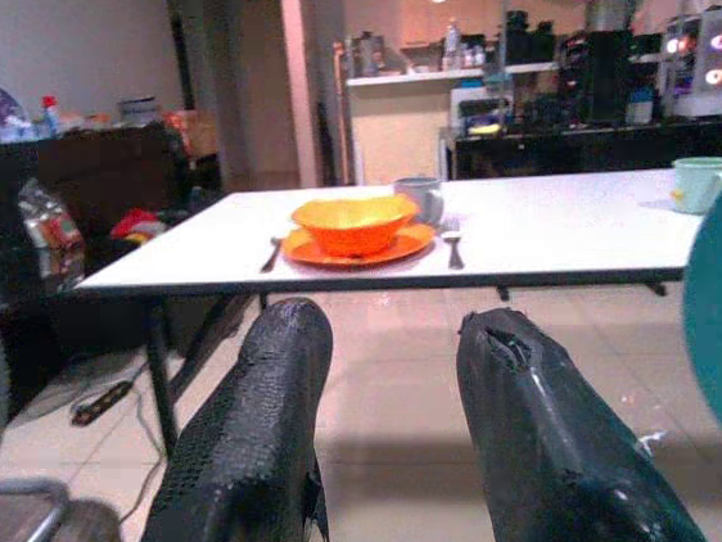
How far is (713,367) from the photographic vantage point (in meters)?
0.256

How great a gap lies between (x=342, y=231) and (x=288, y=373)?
0.608 meters

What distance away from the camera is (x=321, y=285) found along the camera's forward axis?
2.230 feet

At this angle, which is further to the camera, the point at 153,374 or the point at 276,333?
the point at 153,374

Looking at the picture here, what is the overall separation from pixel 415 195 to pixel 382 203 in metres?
0.060

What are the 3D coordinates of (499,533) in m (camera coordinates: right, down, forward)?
(0.021, 0.039, 0.078)

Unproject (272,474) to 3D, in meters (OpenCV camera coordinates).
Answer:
(-0.010, 0.023, 0.057)

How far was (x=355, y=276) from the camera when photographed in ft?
2.160

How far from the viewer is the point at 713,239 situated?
255 millimetres

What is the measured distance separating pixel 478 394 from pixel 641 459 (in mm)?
31

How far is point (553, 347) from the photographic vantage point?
0.261 feet

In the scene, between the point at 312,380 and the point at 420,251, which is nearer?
the point at 312,380

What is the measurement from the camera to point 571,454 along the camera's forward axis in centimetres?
6.1

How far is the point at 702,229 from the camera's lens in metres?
0.259

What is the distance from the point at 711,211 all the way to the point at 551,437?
0.250 meters

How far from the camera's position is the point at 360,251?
2.316 feet

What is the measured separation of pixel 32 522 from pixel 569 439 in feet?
2.437

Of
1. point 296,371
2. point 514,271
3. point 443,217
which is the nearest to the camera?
point 296,371

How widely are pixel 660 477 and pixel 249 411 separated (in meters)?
0.049

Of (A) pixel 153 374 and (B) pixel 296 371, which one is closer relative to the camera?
(B) pixel 296 371

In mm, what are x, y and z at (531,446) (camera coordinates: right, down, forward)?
(22, 22, 66)

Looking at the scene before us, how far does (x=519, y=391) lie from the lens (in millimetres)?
72

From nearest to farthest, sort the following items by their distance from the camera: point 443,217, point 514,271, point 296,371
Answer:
1. point 296,371
2. point 514,271
3. point 443,217
